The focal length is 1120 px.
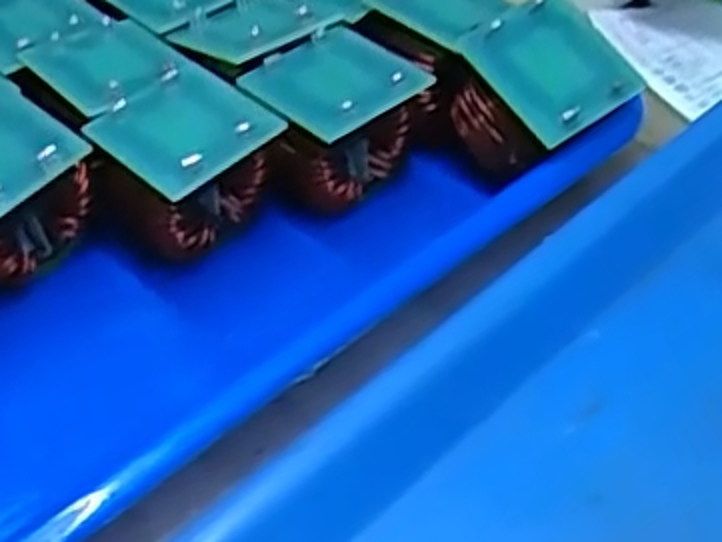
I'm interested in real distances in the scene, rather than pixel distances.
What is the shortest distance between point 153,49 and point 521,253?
15.0 cm

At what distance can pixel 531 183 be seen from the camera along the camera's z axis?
0.350 m

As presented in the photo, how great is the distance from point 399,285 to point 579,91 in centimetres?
9.3

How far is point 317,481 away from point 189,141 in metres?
0.121

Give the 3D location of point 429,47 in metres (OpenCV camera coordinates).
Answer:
(0.023, -0.078, 0.389)

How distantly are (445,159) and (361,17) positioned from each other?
5.8 cm

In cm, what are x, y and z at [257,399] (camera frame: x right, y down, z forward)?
(-2.7, 3.3, 29.2)

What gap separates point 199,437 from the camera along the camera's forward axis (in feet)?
0.931

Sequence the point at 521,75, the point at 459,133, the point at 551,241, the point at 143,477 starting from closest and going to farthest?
the point at 143,477
the point at 551,241
the point at 521,75
the point at 459,133

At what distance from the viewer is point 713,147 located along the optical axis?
367 millimetres

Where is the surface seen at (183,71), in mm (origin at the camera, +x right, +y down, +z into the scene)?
(-58, -65, 364)

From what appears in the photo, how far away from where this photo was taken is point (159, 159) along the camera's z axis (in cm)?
33.7

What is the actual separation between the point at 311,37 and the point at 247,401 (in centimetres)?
14.1

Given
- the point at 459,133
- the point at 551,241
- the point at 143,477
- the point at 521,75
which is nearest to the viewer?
the point at 143,477

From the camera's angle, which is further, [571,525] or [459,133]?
[459,133]

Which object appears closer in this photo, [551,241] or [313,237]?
[551,241]

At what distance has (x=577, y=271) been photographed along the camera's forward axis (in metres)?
0.323

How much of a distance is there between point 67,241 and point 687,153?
202 mm

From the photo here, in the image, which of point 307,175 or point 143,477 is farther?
point 307,175

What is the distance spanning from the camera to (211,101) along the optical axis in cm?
35.2

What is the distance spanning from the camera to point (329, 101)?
0.353 metres

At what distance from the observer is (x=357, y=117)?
1.134 feet

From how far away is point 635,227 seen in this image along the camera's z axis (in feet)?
1.117
